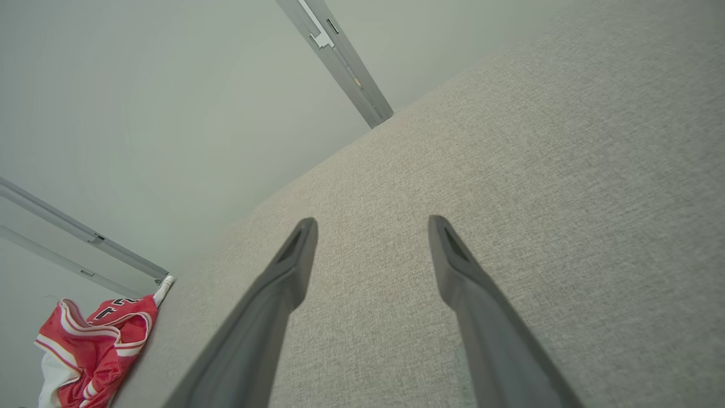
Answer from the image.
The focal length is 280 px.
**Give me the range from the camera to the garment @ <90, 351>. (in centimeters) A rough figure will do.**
Approximately 39 centimeters

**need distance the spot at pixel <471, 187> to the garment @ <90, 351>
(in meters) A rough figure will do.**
Approximately 0.56 meters

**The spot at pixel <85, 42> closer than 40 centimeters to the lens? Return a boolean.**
False

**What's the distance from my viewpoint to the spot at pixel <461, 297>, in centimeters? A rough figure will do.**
Approximately 8 centimeters

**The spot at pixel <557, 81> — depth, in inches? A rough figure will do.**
Approximately 10 inches

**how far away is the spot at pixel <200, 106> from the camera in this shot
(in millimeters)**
Approximately 690 millimeters

